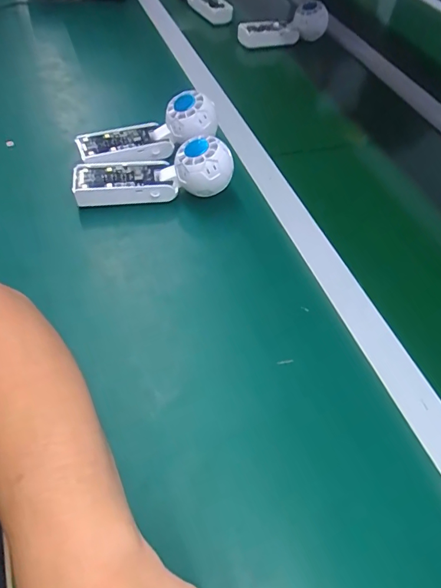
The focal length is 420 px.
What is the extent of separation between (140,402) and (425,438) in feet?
0.765

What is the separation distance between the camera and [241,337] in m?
0.374

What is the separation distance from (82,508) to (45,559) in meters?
0.024

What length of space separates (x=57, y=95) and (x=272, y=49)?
444mm

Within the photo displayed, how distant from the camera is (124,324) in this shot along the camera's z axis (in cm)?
37.6

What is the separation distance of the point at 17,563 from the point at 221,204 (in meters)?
0.376

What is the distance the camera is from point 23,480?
0.218 m

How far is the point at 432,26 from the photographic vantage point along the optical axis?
46.17 inches

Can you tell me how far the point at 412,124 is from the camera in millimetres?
1836

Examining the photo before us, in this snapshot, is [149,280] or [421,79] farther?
[421,79]

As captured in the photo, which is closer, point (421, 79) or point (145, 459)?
point (145, 459)

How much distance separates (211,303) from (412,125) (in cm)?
186.5

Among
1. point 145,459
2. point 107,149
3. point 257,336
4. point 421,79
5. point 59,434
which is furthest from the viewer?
point 421,79

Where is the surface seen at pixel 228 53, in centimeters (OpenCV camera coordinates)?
(1.5, -46.0, 79.8)

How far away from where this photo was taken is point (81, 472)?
0.222 meters

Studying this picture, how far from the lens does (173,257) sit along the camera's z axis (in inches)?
16.83

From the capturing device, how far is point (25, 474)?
8.66 inches

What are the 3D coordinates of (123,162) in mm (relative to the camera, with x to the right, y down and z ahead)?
(-108, -147, 471)

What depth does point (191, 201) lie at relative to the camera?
0.488 metres

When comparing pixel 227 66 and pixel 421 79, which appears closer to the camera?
pixel 227 66

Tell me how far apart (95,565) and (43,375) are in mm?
109

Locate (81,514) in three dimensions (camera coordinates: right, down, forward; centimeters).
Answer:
(-6.7, 10.6, 20.8)

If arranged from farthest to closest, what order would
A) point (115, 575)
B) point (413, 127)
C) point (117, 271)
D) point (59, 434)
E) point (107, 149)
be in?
point (413, 127), point (107, 149), point (117, 271), point (59, 434), point (115, 575)
